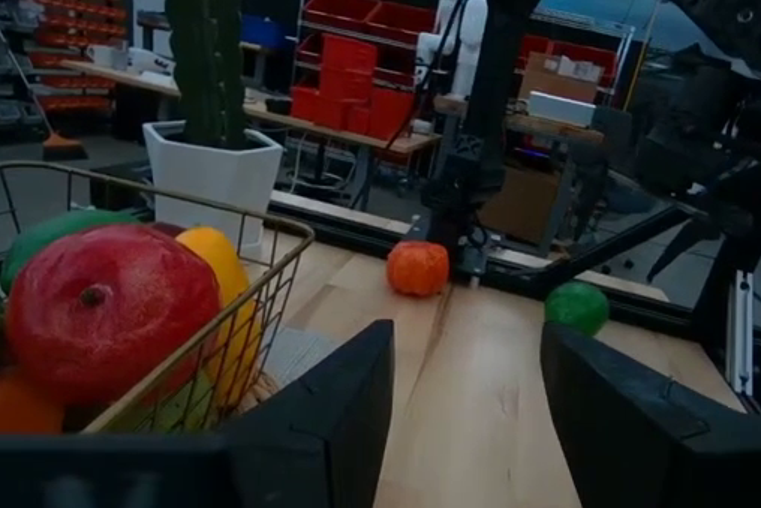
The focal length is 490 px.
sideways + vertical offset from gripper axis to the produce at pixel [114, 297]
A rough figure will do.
Move the gripper 14 cm left and 3 cm down.

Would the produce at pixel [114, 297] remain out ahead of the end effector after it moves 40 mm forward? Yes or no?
yes

